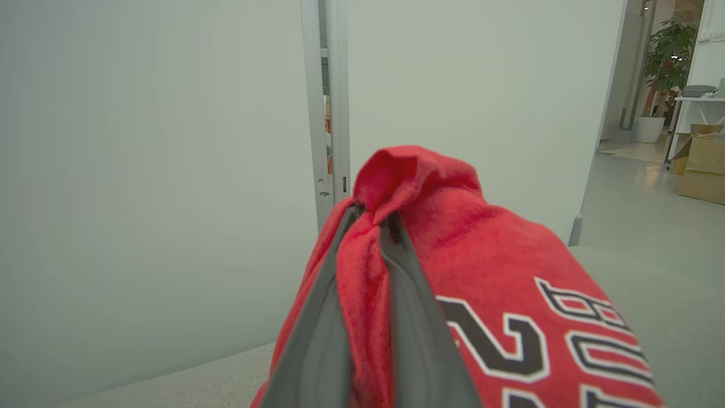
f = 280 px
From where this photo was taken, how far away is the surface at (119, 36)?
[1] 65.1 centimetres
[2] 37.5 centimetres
2
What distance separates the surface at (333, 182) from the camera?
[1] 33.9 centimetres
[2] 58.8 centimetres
2
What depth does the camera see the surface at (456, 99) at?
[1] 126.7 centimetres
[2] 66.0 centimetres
2
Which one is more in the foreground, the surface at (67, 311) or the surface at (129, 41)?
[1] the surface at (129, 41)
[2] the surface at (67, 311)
1
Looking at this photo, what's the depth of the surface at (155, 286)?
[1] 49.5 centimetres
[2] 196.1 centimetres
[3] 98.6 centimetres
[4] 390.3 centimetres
1
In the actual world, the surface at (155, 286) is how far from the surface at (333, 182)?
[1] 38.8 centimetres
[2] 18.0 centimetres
1
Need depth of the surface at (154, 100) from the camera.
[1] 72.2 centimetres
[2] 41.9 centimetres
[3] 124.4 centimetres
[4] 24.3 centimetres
2
